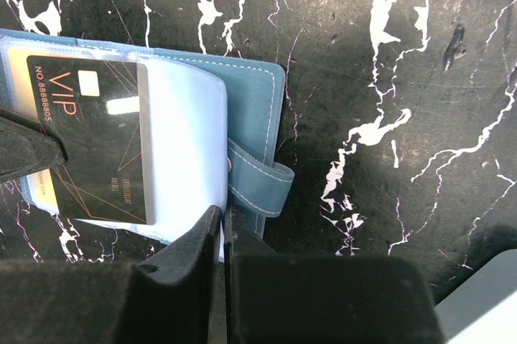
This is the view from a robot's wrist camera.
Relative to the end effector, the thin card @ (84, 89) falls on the left.
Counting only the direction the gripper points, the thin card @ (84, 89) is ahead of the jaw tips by 4 cm.
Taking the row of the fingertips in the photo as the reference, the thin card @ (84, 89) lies above it.
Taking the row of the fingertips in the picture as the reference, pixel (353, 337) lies below it.
